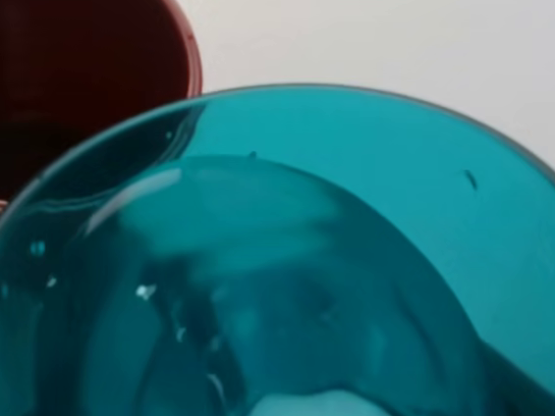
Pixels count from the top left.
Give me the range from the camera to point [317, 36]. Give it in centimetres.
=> around 29.4 centimeters
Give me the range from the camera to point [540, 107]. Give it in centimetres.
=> around 32.3 centimeters
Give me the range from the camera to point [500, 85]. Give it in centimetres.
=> around 31.9 centimeters
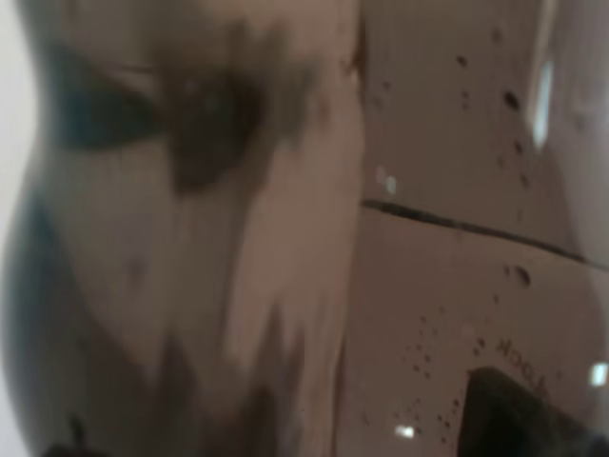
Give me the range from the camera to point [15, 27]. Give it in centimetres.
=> around 21.7 centimeters
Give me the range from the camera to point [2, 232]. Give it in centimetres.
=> around 22.4 centimeters
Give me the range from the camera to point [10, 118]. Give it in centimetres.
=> around 22.4 centimeters
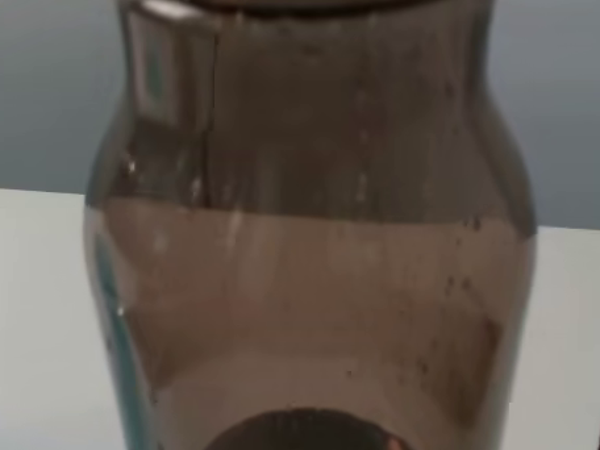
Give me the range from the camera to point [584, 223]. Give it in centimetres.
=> around 50.0 centimeters
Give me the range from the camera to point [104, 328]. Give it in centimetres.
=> around 34.5 centimeters
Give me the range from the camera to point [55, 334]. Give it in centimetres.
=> around 34.1 centimeters
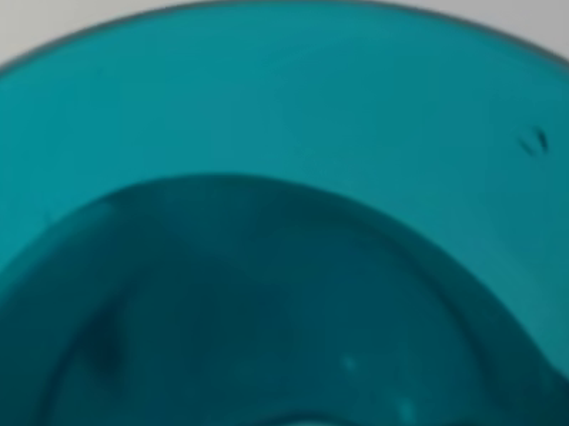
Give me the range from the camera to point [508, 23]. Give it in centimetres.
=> around 39.2 centimeters
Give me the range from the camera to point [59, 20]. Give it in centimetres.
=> around 36.2 centimeters
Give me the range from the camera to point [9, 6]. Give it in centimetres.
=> around 36.3 centimeters
